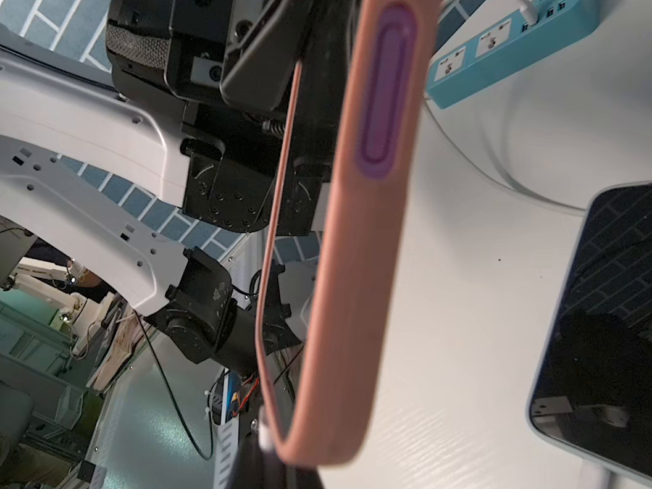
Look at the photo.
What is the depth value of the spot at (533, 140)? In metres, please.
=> 0.372 m.
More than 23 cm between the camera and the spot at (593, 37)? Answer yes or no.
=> Yes.
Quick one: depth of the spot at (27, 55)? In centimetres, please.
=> 24.5 cm.
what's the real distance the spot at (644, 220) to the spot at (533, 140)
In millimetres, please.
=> 126 mm.
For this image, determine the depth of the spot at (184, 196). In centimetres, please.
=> 28.2 cm.
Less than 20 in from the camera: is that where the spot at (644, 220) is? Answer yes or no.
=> Yes.
